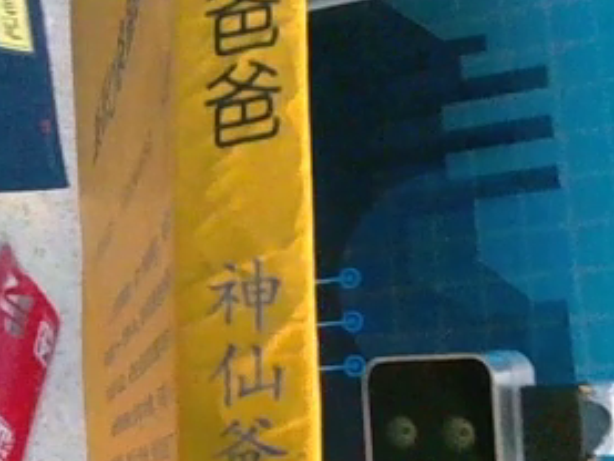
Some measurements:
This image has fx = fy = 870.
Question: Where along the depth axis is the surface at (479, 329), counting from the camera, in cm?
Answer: Estimated at 68.3 cm.

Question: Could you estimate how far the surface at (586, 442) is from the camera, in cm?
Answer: 22.4 cm from the camera.

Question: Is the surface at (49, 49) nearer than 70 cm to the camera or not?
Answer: yes

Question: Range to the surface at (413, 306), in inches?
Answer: The camera is 27.6 in from the surface at (413, 306).

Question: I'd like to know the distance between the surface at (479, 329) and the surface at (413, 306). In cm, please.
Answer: 5.5 cm or so.

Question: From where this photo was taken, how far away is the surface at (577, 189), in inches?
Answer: Estimated at 27.4 in.

